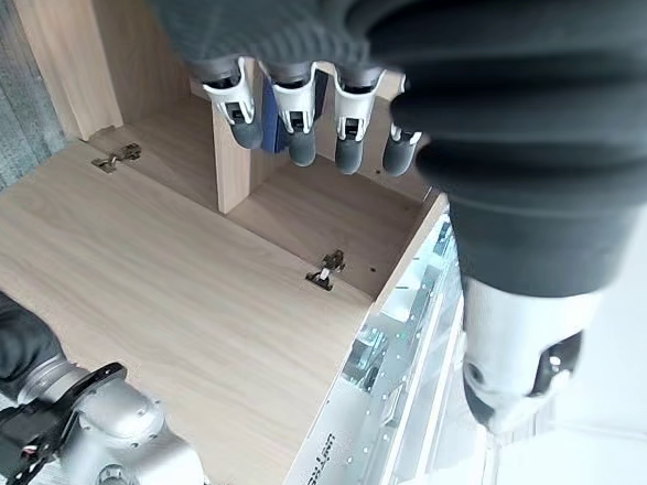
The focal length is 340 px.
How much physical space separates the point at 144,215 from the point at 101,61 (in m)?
0.32

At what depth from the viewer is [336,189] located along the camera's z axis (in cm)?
82.7

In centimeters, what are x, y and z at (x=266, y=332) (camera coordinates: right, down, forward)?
(-10.2, 16.0, 60.7)

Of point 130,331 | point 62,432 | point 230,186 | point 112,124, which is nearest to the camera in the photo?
point 62,432

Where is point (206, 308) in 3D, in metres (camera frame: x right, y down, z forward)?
(-0.212, 0.118, 0.620)

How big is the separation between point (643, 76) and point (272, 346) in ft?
1.98

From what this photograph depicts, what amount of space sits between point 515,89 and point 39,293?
771 millimetres

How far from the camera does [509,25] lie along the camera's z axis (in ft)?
0.14

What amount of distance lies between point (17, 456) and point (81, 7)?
2.390ft

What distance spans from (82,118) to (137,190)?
0.18m

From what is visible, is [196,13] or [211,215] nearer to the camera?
[196,13]

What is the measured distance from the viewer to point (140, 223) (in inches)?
27.69

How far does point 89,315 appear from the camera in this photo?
0.59 meters

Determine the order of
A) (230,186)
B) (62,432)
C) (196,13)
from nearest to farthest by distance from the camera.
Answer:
(196,13)
(62,432)
(230,186)

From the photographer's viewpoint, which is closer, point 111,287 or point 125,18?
point 111,287

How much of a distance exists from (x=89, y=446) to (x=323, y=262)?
484 millimetres

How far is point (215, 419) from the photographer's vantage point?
0.53 meters

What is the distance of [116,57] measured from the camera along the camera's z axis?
73.7 cm

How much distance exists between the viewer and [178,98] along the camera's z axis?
3.048ft

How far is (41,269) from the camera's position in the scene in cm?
62.9

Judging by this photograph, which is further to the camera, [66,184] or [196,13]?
[66,184]

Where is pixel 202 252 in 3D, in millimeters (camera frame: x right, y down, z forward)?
(-240, 20, 680)

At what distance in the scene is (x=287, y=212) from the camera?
30.17 inches
